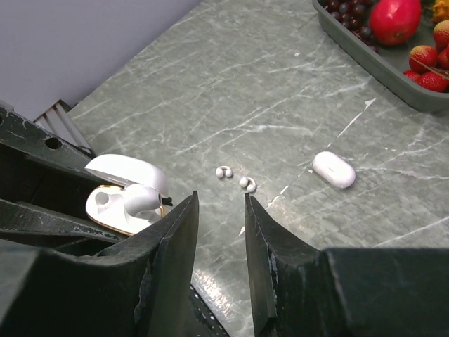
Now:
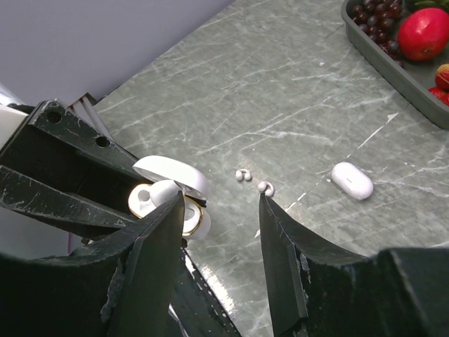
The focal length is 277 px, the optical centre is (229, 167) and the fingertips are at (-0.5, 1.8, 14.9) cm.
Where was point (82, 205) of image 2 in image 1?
[33, 214]
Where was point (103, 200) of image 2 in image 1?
[61, 208]
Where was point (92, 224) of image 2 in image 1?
[46, 234]
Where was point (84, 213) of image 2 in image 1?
[36, 222]
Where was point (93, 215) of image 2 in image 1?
[47, 224]
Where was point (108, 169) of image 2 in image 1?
[63, 172]
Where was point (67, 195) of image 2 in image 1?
[15, 204]
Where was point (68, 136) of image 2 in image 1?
[12, 139]
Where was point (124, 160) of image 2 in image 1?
[79, 162]
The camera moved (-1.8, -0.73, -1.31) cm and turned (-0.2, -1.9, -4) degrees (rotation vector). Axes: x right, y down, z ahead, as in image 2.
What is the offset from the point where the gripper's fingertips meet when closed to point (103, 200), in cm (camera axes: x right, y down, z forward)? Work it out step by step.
Same point in image 1: (61, 208)
Lens distortion: small
With the camera's turn undone = (61, 208) rotated by (0.2, 1.9, 4) degrees = (71, 195)
Parallax in x = 71 − 103 = -32 px
Pixels from centre = 71 − 229 = -158 px
Depth = (focal length × move right − pixels from centre × move ahead) ÷ parallax = (277 × (-1.8) − (-158) × (-1.31)) ÷ (-32) = (-498.6 − 206.98) ÷ (-32) = -705.58 ÷ (-32) = 22.0 cm
Right of the camera ≈ -10.2 cm
Down from the camera ≈ 2.7 cm
Offset = (right, down, depth) − fingertips = (-10.2, 2.7, 22.0) − (-0.5, 1.8, 14.9) = (-9.7, 0.9, 7.1) cm
Between the fingers? no
